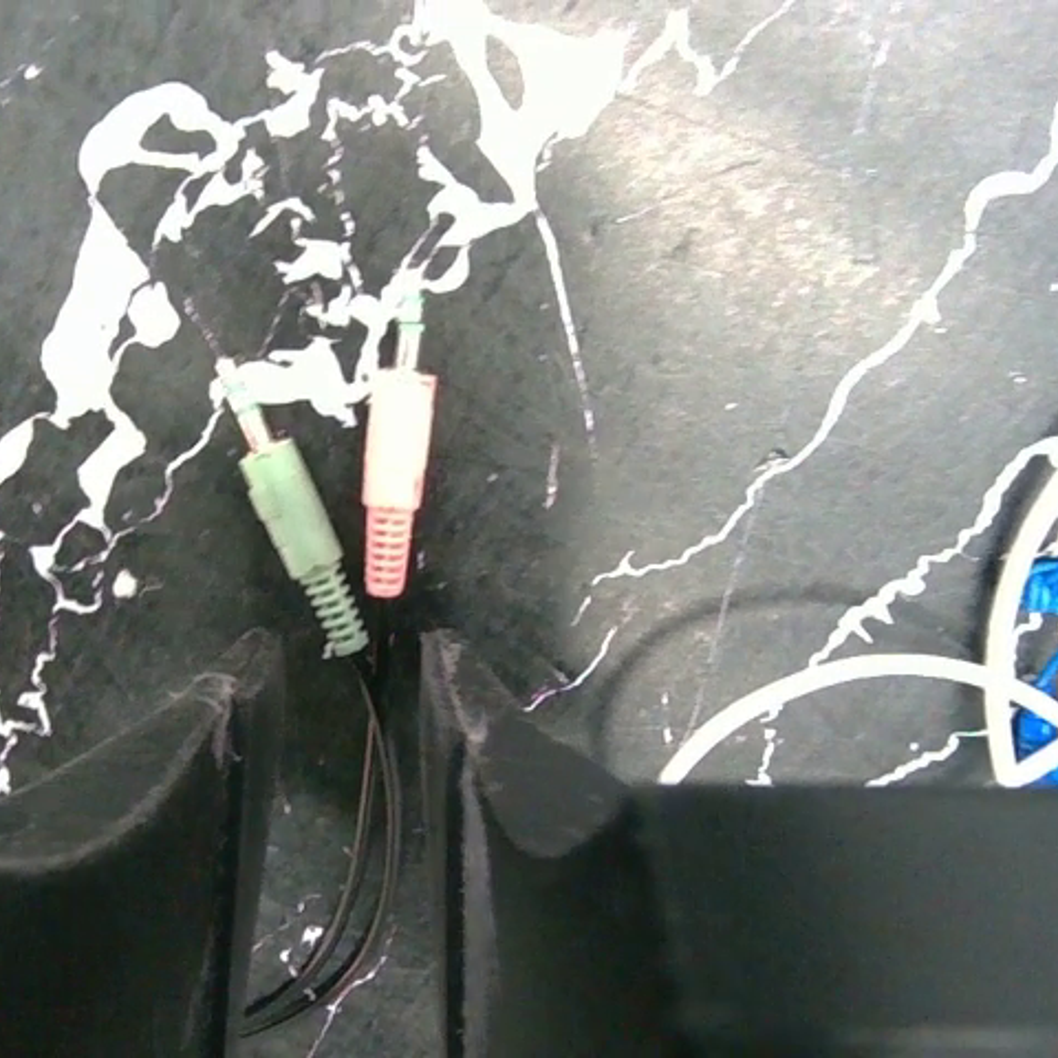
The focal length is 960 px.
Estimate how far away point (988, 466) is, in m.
0.134
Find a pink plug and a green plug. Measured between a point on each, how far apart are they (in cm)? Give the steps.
Pink plug: pixel (393, 497), depth ~ 14.0 cm
Green plug: pixel (298, 541), depth ~ 14.4 cm
Gap across the image ~ 1.6 cm
Depth gap = 14.4 - 14.0 = 0.4 cm
Total distance = sqrt(gap across the image**2 + depth gap**2) = sqrt(1.6**2 + 0.4**2) = 1.6 cm
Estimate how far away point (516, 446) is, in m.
0.141
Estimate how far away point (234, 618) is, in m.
0.155
